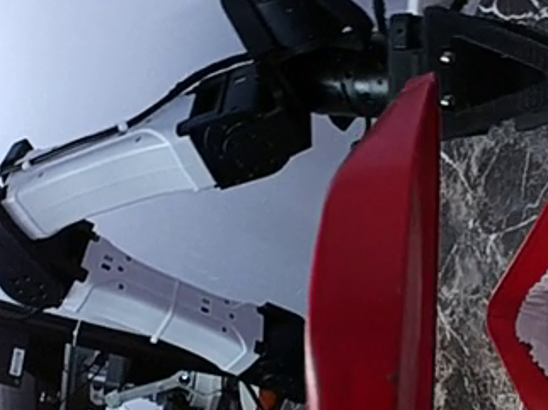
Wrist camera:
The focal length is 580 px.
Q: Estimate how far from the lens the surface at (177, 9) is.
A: about 624 mm
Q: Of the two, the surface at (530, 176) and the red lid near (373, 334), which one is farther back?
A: the surface at (530, 176)
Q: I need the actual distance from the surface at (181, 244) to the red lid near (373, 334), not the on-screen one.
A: about 732 mm
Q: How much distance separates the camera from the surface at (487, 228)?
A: about 466 mm
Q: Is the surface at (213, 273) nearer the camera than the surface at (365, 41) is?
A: no
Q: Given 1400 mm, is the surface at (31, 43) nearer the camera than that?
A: yes
